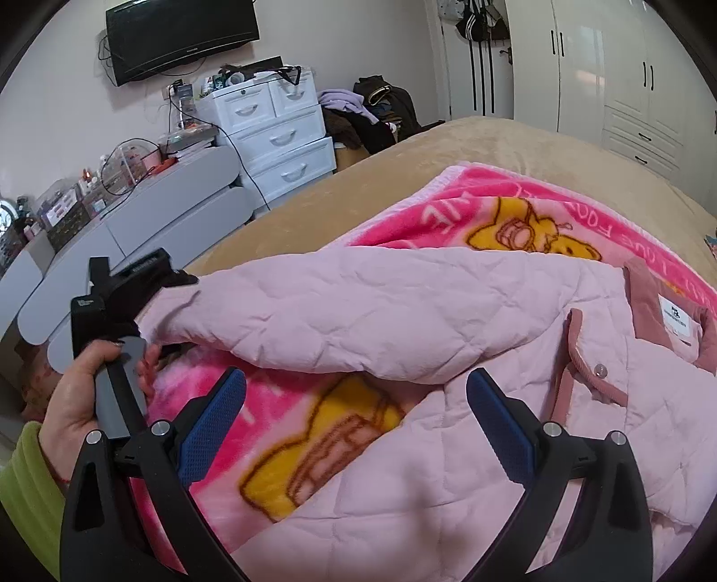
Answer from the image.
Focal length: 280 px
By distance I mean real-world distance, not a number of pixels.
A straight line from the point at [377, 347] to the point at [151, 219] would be 102cm long.
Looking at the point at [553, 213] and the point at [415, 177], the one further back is the point at [415, 177].
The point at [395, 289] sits 25cm from the camera.
